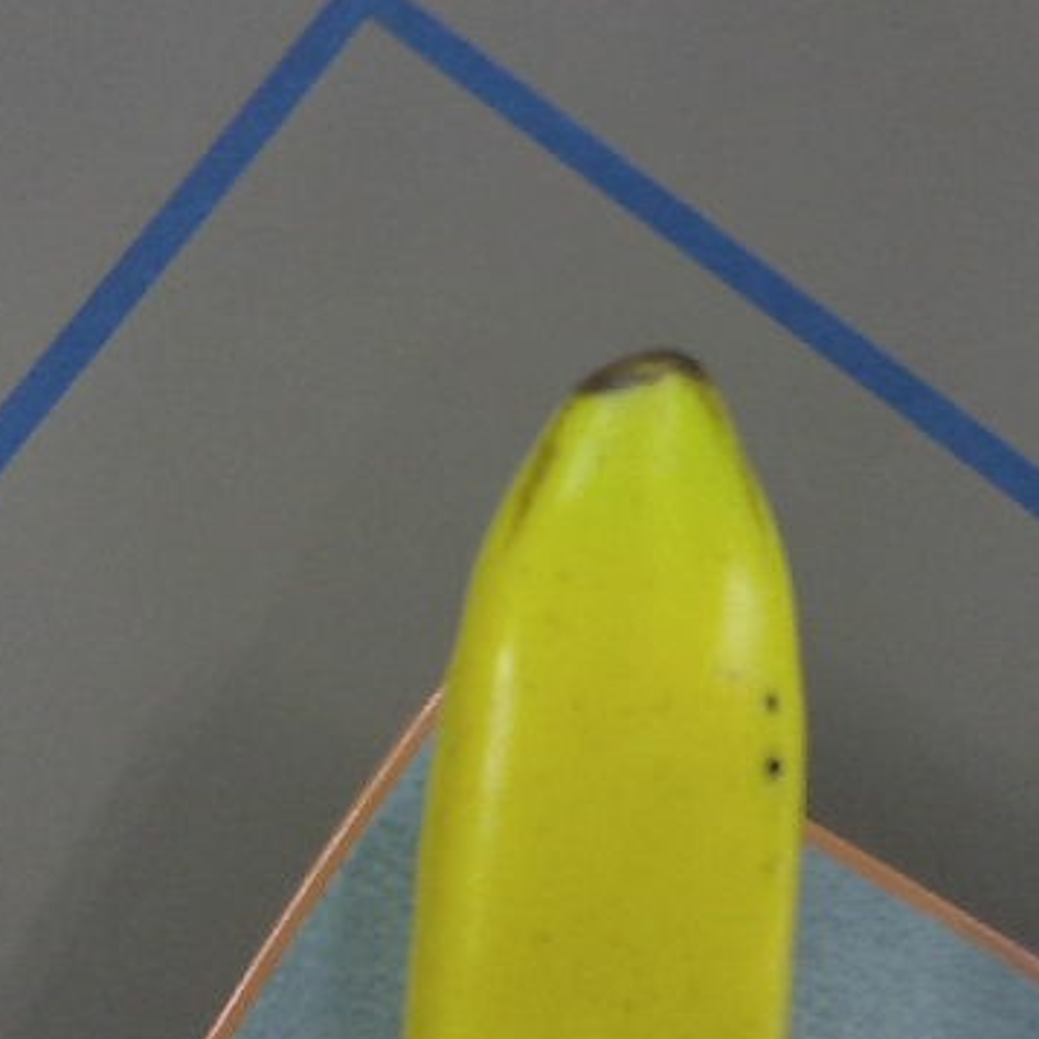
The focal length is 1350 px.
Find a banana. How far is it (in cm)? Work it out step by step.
Location: (613, 822)
Opposite edges: (432, 767), (802, 795)
Size in the image = √((802 - 432)² + (795 - 767)²) = 371 px
Real size ≈ 4.0 cm
Distance = focal length · real size / size in the image = 1350 · 4.0 / 371 = 14.6 cm
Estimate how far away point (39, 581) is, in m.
0.323
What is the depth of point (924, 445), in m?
0.331
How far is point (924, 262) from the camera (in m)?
0.335
